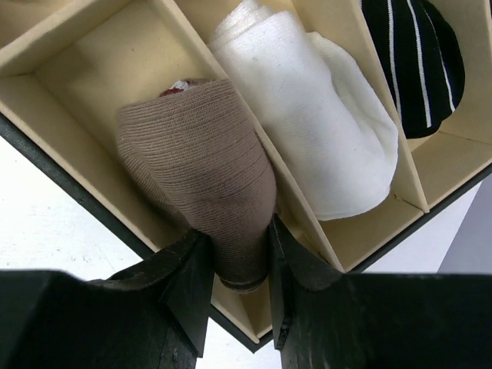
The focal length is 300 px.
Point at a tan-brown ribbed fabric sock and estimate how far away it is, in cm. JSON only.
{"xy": [190, 147], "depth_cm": 10.7}
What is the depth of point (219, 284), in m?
0.16
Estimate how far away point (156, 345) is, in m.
0.07
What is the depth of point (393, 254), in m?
0.24
